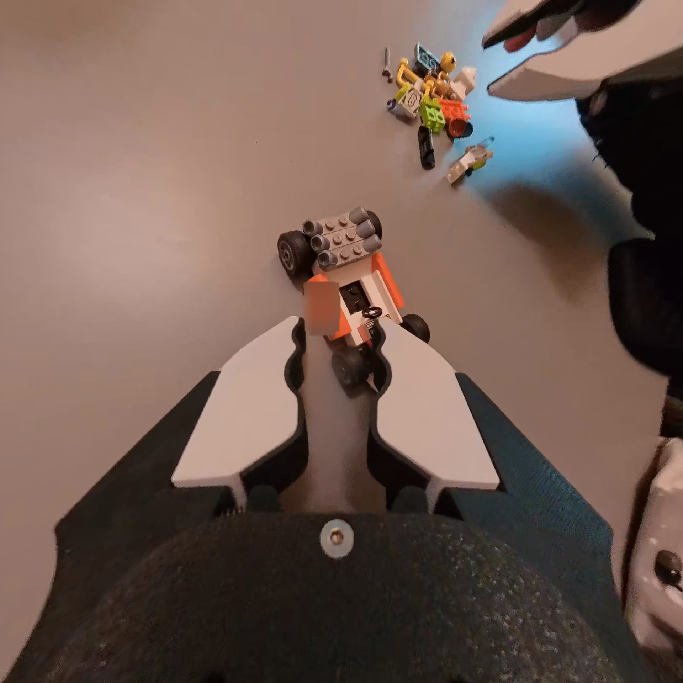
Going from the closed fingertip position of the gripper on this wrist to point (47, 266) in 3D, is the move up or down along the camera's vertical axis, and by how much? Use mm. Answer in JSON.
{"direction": "up", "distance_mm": 20}

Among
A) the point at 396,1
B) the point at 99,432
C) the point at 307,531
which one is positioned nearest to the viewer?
the point at 307,531

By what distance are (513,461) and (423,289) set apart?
0.446ft

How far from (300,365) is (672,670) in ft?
1.04

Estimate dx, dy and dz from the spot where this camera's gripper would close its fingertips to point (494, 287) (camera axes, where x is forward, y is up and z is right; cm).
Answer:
(7.1, 3.1, 11.6)

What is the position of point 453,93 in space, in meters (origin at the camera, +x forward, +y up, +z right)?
(0.225, 0.195, 0.087)

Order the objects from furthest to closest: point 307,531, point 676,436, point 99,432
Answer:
point 676,436
point 99,432
point 307,531

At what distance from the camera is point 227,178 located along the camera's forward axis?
0.488 ft

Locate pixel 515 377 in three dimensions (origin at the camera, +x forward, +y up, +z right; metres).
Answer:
(0.207, -0.026, 0.126)

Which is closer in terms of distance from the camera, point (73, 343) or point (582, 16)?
point (73, 343)

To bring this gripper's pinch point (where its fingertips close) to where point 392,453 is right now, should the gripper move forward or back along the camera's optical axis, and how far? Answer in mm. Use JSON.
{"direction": "back", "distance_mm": 76}

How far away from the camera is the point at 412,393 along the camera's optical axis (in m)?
0.09

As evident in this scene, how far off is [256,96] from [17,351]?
170 mm

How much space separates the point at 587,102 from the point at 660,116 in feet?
0.19

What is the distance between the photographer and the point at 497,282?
0.22 m

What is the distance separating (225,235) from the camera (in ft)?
0.47

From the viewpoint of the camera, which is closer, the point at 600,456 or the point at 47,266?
the point at 47,266

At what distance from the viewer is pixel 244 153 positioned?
0.15m

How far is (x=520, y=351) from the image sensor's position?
0.701 feet

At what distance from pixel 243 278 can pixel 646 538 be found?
1.104ft

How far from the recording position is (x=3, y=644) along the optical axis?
0.09 meters

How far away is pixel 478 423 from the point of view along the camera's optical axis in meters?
0.08

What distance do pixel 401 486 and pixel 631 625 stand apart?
0.29m

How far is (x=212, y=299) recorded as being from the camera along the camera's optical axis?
0.446 ft

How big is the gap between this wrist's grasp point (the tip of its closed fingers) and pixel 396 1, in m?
0.27

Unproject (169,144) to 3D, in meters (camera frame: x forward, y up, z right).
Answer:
(0.140, 0.096, -0.084)
